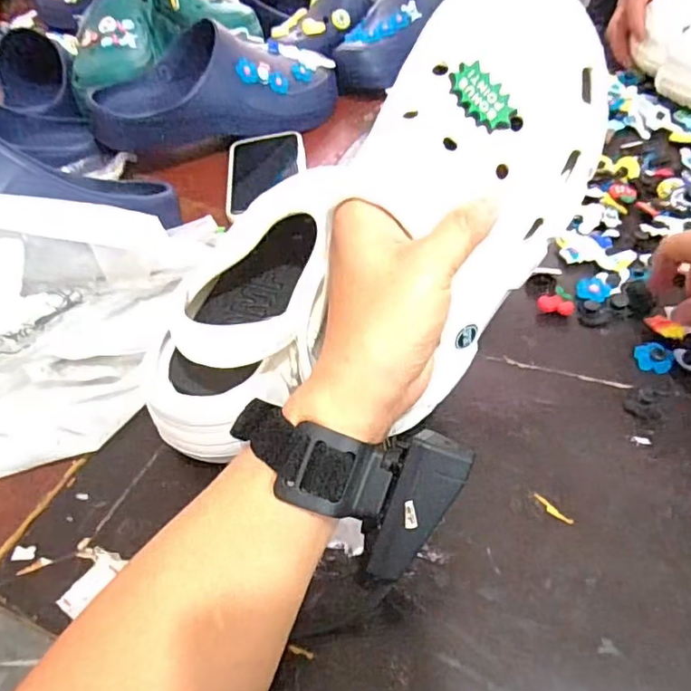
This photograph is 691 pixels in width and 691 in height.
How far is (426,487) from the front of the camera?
25.6cm

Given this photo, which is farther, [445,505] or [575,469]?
[575,469]

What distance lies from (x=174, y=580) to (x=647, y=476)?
0.888 ft

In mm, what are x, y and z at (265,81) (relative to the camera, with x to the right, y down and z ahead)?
(-89, -294, 660)

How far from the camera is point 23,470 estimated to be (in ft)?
1.237

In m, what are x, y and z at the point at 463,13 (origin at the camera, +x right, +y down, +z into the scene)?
(0.055, -0.155, 0.276)

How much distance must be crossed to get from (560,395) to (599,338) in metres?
0.070

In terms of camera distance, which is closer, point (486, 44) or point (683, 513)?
point (486, 44)

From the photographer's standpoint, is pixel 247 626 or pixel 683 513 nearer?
pixel 247 626

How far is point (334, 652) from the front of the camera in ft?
0.922

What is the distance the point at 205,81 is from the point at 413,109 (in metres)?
0.429

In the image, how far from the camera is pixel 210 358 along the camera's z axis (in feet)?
1.004

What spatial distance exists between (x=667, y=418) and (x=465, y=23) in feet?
0.857

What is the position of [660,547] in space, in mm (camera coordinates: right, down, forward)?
(172, 110, 302)

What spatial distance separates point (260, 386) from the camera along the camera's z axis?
12.71 inches

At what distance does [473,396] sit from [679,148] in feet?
1.261

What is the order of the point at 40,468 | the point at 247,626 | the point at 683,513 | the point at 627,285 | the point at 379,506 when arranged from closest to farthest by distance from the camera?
the point at 247,626
the point at 379,506
the point at 683,513
the point at 40,468
the point at 627,285

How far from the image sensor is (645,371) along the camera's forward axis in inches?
15.41

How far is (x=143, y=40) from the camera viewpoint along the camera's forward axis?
29.32 inches

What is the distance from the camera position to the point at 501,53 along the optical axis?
274 mm

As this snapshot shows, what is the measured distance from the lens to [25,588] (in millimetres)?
318

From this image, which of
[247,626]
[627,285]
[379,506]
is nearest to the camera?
[247,626]
